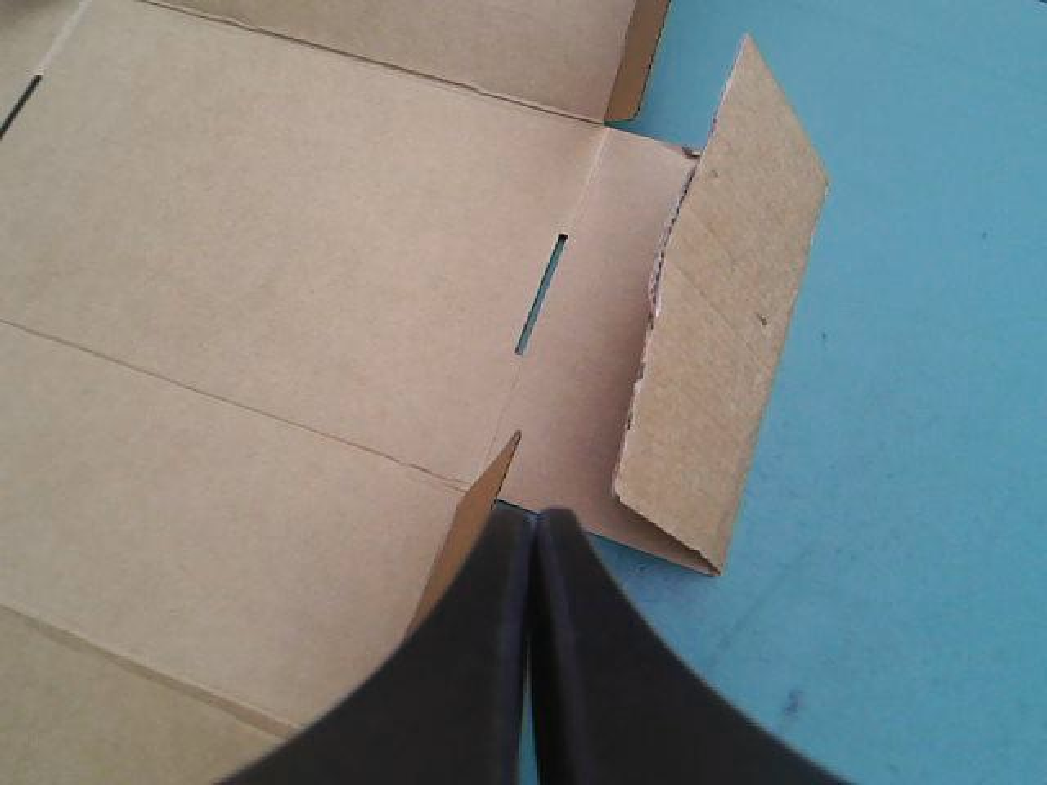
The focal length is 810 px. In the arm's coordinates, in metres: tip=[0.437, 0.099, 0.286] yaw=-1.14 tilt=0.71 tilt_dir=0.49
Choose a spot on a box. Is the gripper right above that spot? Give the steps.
Box: pixel (329, 246)
Where the gripper would land: (544, 617)
Error right in the image ≈ -0.099 m
Error up in the image ≈ 0.159 m
Image right, in the arm's axes = (cos(yaw), sin(yaw)) = (cos(-1.14), sin(-1.14)) = (0.418, -0.909)
Image up, in the arm's axes = (-sin(yaw), cos(yaw)) = (0.909, 0.418)
Move = error right × image right + error up × image up = -0.099 × (0.418, -0.909) + 0.159 × (0.909, 0.418) = (0.103, 0.156) m
Target = tip + move = (0.437, 0.099) + (0.103, 0.156) = (0.540, 0.255) m
Distance to move = √(0.103² + 0.156²) = 0.187 m
Lined up (within 0.02 m)? 0.187 ≥ 0.02, so no
